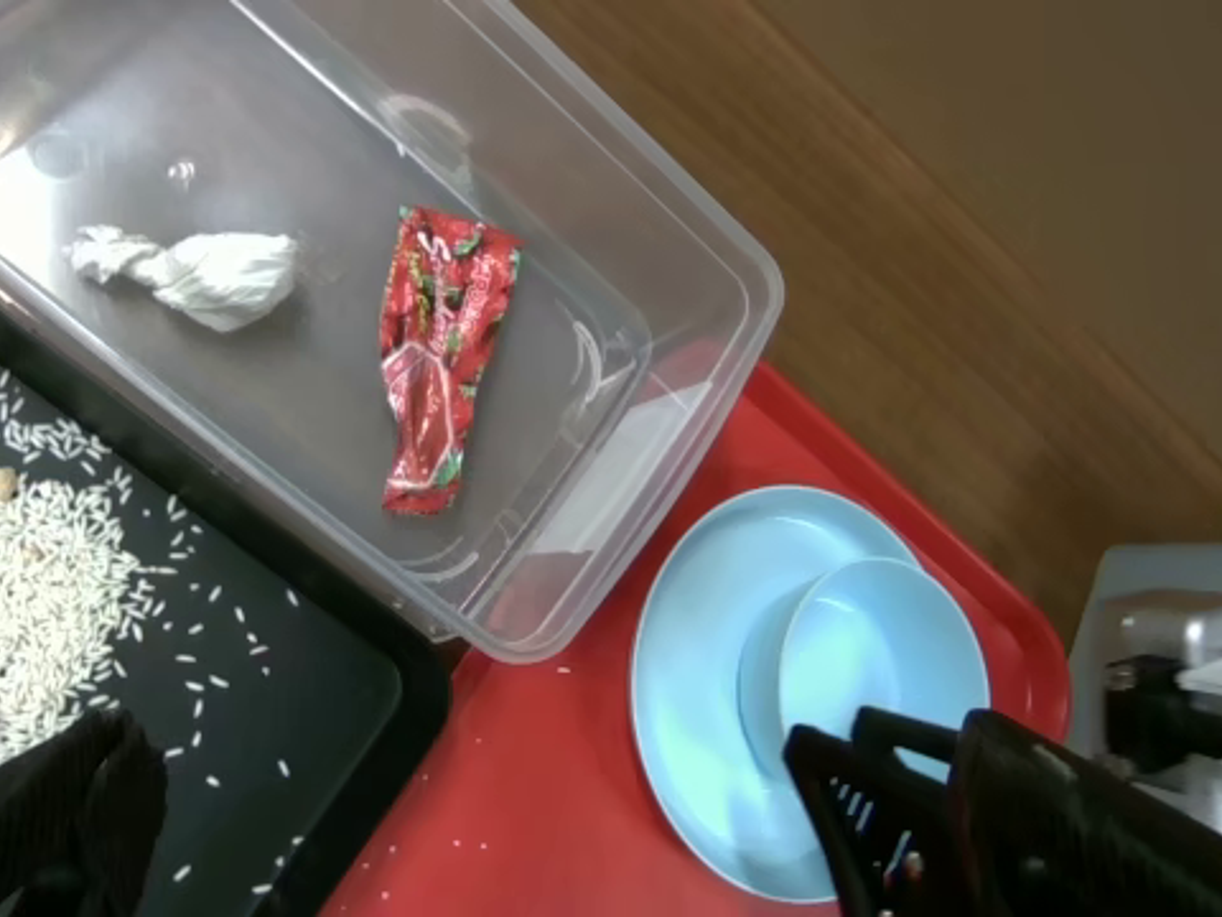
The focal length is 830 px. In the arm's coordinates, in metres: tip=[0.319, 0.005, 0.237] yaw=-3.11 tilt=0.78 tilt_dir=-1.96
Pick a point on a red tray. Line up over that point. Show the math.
Red tray: at (523, 831)
Going straight down, the gripper lands at: (313, 688)
Gap right in the picture ≈ 0.087 m
Gap up in the picture ≈ -0.057 m
Picture right, in the arm's axes = (cos(yaw), sin(yaw)) = (cos(-3.11), sin(-3.11)) = (-1.000, -0.032)
Picture up, in the arm's axes = (-sin(yaw), cos(yaw)) = (0.032, -1.000)
Move = gap right × picture right + gap up × picture up = 0.087 × (-1.000, -0.032) + (-0.057) × (0.032, -1.000) = (-0.089, 0.054) m
New position = tip + move = (0.319, 0.005) + (-0.089, 0.054) = (0.230, 0.059) m
Length of the move = √((-0.089)² + 0.054²) = 0.104 m
Lined up before moving (within 0.02 m)? 0.104 ≥ 0.02, so no
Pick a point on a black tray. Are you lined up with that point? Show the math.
Black tray: at (342, 714)
Going straight down, the gripper lands at: (313, 688)
Gap right in the picture ≈ 0.012 m
Gap up in the picture ≈ -0.009 m
Picture right, in the arm's axes = (cos(yaw), sin(yaw)) = (cos(-3.11), sin(-3.11)) = (-1.000, -0.032)
Picture up, in the arm's axes = (-sin(yaw), cos(yaw)) = (0.032, -1.000)
Move = gap right × picture right + gap up × picture up = 0.012 × (-1.000, -0.032) + (-0.009) × (0.032, -1.000) = (-0.012, 0.009) m
New position = tip + move = (0.319, 0.005) + (-0.012, 0.009) = (0.307, 0.014) m
Length of the move = √((-0.012)² + 0.009²) = 0.015 m
Lined up (within 0.02 m)? 0.015 < 0.02, so yes
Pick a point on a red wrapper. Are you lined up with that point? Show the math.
Red wrapper: at (456, 263)
Going straight down, the gripper lands at: (313, 688)
Gap right in the picture ≈ 0.046 m
Gap up in the picture ≈ 0.181 m
Picture right, in the arm's axes = (cos(yaw), sin(yaw)) = (cos(-3.11), sin(-3.11)) = (-1.000, -0.032)
Picture up, in the arm's axes = (-sin(yaw), cos(yaw)) = (0.032, -1.000)
Move = gap right × picture right + gap up × picture up = 0.046 × (-1.000, -0.032) + 0.181 × (0.032, -1.000) = (-0.040, -0.182) m
New position = tip + move = (0.319, 0.005) + (-0.040, -0.182) = (0.279, -0.177) m
Length of the move = √((-0.040)² + (-0.182)²) = 0.186 m
Lined up (within 0.02 m)? 0.186 ≥ 0.02, so no
